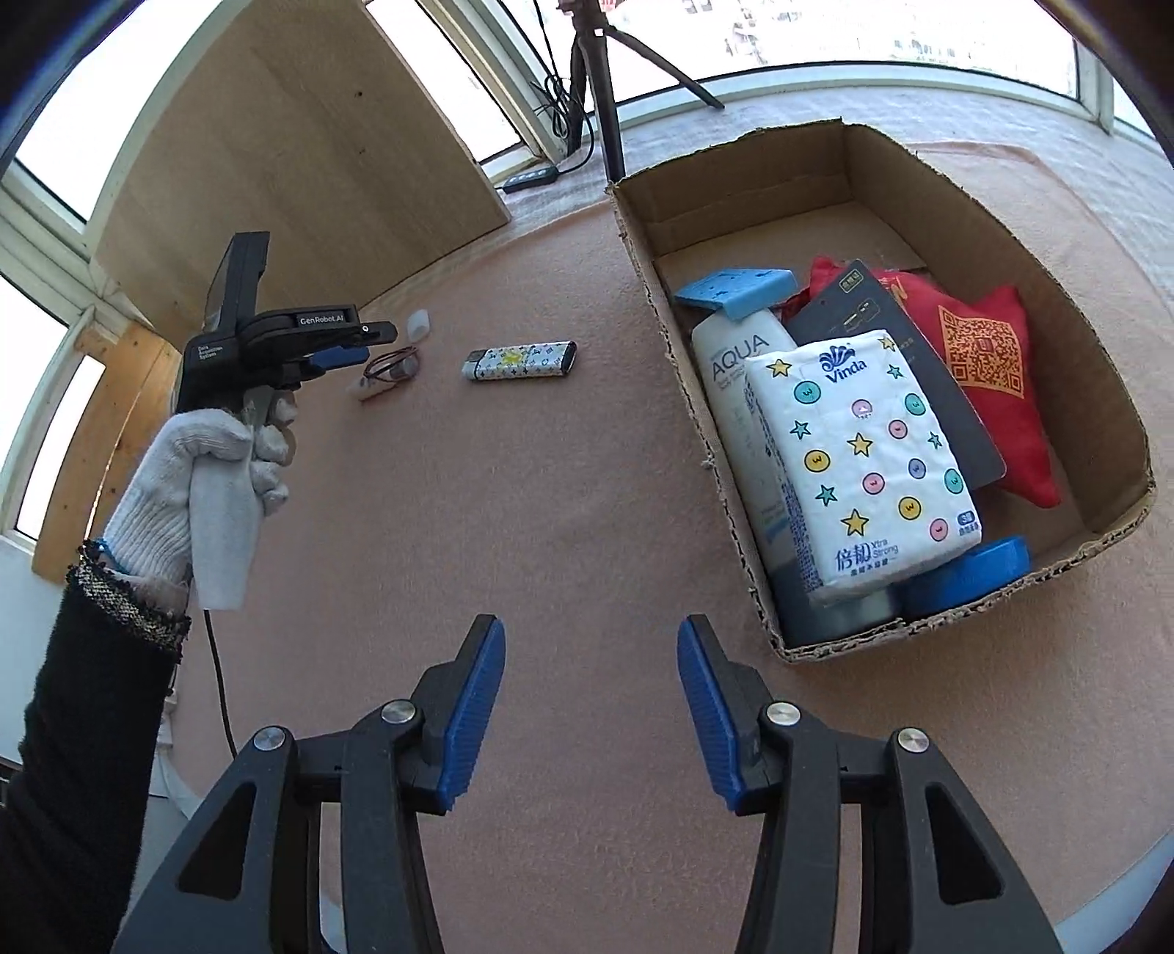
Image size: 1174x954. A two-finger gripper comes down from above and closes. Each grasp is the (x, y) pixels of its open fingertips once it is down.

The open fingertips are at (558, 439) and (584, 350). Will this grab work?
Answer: No

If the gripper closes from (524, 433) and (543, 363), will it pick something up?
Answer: No

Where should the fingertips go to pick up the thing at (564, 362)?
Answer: [[506, 394], [528, 341]]

